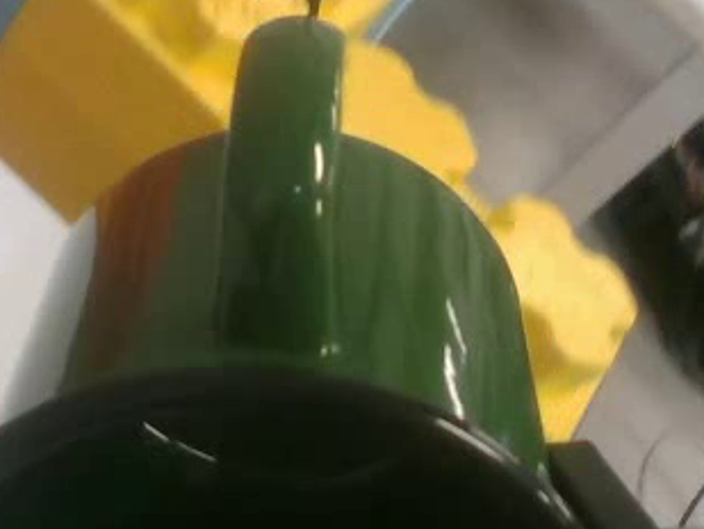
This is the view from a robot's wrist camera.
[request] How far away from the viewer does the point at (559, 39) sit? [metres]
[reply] 2.4 meters
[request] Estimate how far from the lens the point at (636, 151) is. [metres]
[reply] 1.4 meters
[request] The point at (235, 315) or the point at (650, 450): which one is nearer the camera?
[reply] The point at (235, 315)
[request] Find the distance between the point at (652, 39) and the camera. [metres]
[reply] 1.3 meters
